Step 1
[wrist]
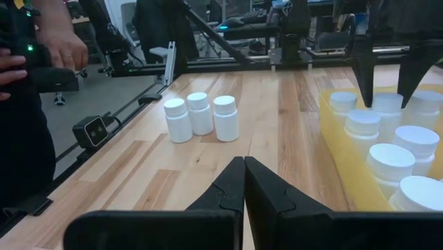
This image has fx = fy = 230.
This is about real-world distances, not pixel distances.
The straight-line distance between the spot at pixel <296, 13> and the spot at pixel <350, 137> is 17.8 inches.
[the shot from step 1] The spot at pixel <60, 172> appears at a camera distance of 14.2 inches.
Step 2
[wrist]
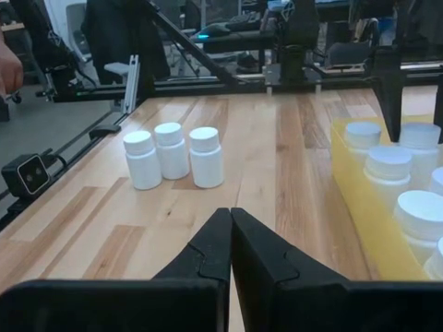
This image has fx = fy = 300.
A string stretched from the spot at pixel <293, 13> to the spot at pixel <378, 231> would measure 20.0 inches.
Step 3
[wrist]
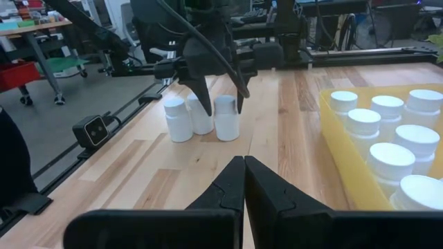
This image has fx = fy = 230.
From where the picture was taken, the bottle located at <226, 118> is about 14.3 inches away.
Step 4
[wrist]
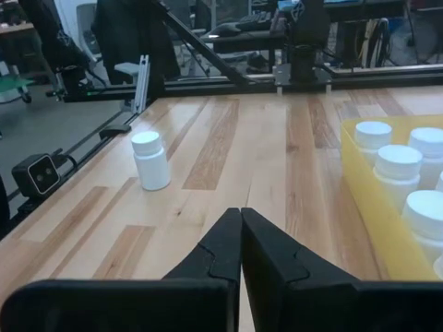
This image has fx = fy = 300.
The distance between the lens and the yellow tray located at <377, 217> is 10.4 inches.
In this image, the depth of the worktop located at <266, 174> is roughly 16.0 inches.
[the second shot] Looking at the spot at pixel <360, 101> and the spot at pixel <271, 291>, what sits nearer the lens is the spot at pixel <271, 291>.
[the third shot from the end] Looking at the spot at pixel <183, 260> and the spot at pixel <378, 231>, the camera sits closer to the spot at pixel <183, 260>.
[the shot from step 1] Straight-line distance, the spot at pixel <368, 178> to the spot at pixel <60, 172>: 16.8 inches.
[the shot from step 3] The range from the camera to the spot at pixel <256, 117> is 17.7 inches.
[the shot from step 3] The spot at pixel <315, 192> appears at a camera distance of 10.7 inches.
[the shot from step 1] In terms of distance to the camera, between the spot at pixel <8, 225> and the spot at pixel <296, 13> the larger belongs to the spot at pixel <296, 13>.
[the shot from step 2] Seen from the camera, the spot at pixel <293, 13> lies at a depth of 23.8 inches.
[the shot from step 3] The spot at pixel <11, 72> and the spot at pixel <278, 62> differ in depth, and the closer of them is the spot at pixel <278, 62>.
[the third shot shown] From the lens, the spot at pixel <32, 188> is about 13.0 inches away.
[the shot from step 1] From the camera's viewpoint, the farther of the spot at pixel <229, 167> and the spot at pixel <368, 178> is the spot at pixel <368, 178>.
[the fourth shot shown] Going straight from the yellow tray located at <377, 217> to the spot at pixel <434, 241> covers 2.3 inches.
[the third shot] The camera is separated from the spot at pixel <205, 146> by 14.9 inches.
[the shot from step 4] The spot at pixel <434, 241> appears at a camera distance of 8.2 inches.
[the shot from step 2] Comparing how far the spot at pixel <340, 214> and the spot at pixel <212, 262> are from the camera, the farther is the spot at pixel <340, 214>.
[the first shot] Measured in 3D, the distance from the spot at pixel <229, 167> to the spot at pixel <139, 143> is 14.0 inches.
